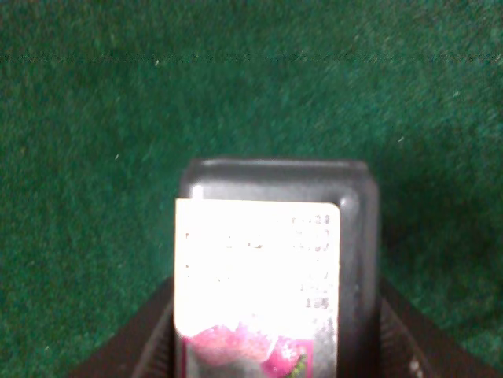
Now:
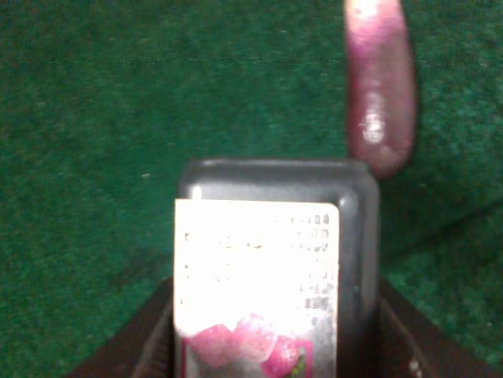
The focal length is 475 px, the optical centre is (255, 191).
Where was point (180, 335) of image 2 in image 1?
moved
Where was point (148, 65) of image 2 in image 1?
[422, 25]
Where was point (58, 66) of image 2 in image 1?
[330, 14]
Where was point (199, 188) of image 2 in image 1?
moved
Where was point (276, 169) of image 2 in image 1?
moved
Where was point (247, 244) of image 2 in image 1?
moved
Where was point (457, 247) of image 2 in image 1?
out of view
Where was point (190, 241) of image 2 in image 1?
moved
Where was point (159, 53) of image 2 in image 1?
[434, 13]
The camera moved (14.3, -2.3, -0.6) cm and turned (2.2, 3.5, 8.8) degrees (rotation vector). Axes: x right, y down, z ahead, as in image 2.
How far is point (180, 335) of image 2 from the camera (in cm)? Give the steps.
Match in image 1: it moved, so can't triangulate
Estimated depth ≈ 9.2 cm
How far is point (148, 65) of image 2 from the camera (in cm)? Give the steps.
Match in image 1: (422, 25)
Lens distortion: small
With the camera's turn undone = (422, 25) rotated by (-2.2, -3.5, -8.8) degrees = (363, 27)
Disparity in x = 363 - 148 = 215 px
Pixels from centre = 363 - 255 = 108 px
Depth = (focal length × move right - pixels from centre × move ahead) / disparity = (475 × 14.3 - 108 × (-0.6)) / 215 = (6792.5 - (-64.8)) / 215 = 6857.3 / 215 = 31.9 cm
